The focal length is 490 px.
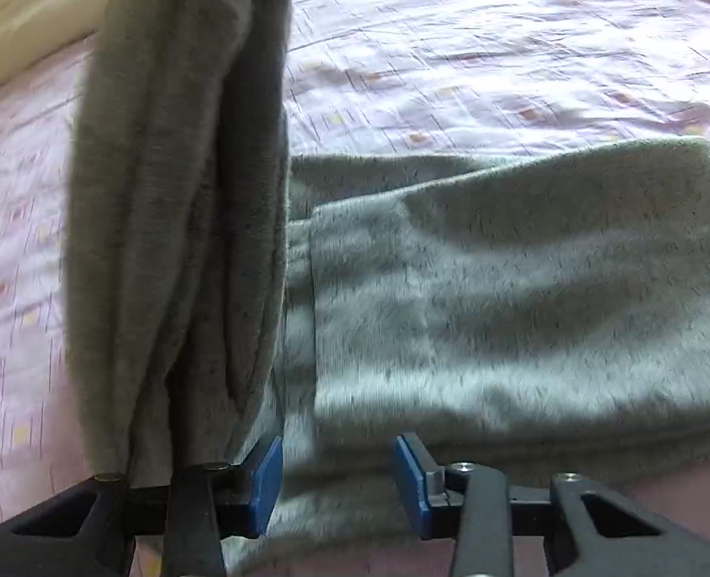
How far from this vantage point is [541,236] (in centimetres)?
23.2

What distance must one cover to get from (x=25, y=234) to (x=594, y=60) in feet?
1.60

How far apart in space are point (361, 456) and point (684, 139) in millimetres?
251

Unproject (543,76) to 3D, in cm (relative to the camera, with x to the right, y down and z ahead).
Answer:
(14.6, -16.7, 33.4)

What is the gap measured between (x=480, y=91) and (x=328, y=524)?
0.30 m

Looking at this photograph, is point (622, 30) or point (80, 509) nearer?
point (80, 509)

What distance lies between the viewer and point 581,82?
1.055 ft

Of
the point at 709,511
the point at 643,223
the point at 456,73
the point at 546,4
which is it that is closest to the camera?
the point at 709,511

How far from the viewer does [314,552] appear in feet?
0.60

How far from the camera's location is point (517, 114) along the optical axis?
30.8cm

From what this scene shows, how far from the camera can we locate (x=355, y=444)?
18.7 centimetres

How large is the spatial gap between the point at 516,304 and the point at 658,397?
0.08m

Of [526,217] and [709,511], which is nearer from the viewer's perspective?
[709,511]

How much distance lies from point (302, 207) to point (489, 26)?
27.4cm

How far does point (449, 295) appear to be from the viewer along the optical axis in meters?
0.22

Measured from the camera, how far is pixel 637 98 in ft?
0.99

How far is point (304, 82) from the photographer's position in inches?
14.51

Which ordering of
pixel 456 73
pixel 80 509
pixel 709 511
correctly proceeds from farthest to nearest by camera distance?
pixel 456 73 → pixel 709 511 → pixel 80 509

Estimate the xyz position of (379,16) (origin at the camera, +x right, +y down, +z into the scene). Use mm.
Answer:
(26, -266, 424)

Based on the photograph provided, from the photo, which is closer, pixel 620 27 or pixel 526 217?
pixel 526 217

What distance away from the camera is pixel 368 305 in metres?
0.22

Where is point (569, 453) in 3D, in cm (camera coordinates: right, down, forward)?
(9.0, 6.7, 18.1)
